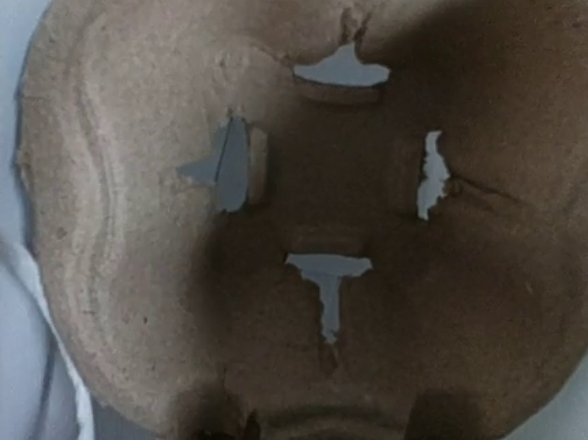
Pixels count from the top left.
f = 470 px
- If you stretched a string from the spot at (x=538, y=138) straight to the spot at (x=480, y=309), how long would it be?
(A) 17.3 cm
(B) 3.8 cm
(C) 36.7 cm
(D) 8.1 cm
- B
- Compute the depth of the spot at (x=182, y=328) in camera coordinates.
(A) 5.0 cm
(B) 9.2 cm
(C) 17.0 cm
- B
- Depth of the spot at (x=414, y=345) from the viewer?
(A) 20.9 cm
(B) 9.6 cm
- B
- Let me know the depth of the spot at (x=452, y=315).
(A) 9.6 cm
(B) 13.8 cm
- A
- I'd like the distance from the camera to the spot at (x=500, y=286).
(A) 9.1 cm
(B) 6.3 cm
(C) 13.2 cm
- A
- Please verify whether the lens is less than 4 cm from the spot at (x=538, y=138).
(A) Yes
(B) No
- B
